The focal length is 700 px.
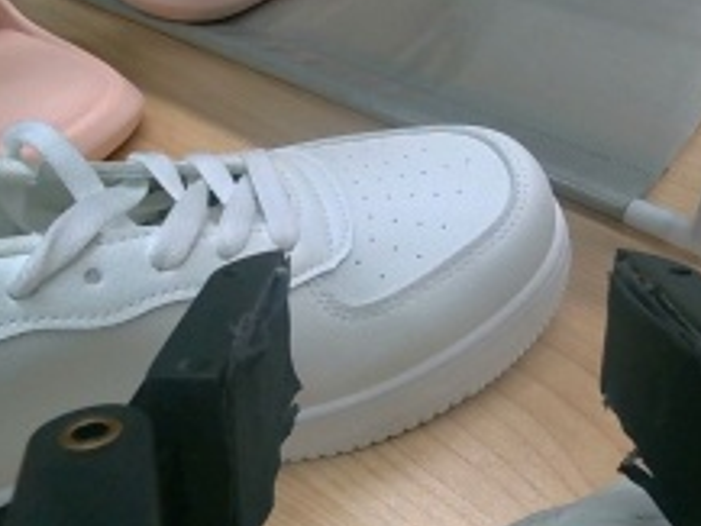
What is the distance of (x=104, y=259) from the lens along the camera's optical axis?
6.47 inches

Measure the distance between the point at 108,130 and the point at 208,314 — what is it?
25.7cm

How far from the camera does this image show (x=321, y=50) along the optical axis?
1.229ft

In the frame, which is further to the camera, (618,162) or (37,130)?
(618,162)

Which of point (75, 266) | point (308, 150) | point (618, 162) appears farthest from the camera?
point (618, 162)

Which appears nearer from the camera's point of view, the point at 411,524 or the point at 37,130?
the point at 37,130

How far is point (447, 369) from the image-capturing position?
8.20 inches

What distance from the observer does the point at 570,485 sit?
0.204 meters

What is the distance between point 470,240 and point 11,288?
0.383ft

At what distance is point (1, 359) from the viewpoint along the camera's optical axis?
0.506 ft

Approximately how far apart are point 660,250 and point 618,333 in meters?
0.183

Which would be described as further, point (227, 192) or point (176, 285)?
point (227, 192)

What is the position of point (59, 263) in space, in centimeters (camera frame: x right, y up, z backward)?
(-6.3, 0.0, -15.7)

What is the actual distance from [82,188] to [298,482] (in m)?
0.107

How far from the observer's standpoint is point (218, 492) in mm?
72

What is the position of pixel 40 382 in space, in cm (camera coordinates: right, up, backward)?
(-7.0, -2.7, -16.3)

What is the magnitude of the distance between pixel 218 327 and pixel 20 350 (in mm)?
94

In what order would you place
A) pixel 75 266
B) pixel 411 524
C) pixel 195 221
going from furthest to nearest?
pixel 411 524 → pixel 195 221 → pixel 75 266

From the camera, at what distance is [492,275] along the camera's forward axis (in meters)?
0.202

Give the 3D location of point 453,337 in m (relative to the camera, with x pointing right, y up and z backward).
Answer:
(0.030, -0.022, -0.203)

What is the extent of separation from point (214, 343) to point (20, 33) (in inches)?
13.85

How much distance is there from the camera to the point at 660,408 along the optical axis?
0.272ft

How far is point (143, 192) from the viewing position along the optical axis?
0.190 meters
